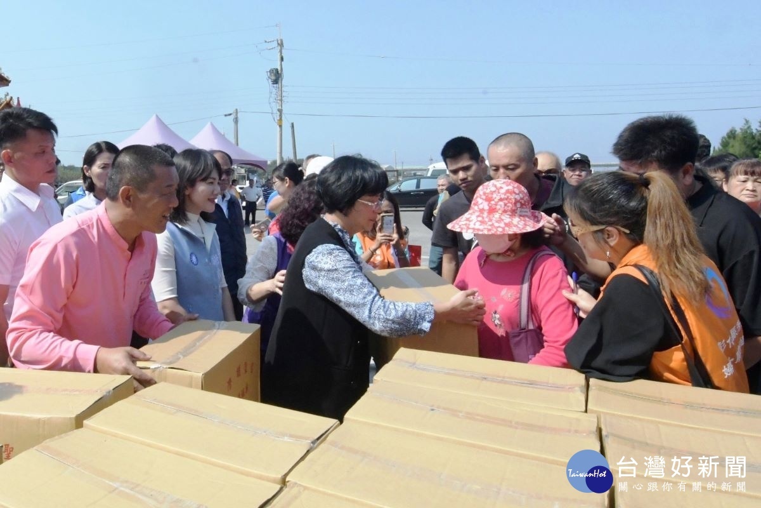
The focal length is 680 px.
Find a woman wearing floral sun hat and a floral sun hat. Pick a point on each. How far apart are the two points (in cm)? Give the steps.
Woman wearing floral sun hat: pixel (516, 279), depth ≈ 216.0 cm
Floral sun hat: pixel (499, 211), depth ≈ 213.6 cm
Offset in the image plane ≈ 22.2 cm
Depth offset = 216.0 - 213.6 = 2.4 cm
Straight-line distance = sqrt(offset in the image plane^2 + depth offset^2) = sqrt(22.2^2 + 2.4^2) = 22.3 cm
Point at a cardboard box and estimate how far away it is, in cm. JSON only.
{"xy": [214, 428], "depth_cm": 142.0}
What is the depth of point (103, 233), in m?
2.00
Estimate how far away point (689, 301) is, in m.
1.67
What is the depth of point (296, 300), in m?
2.10
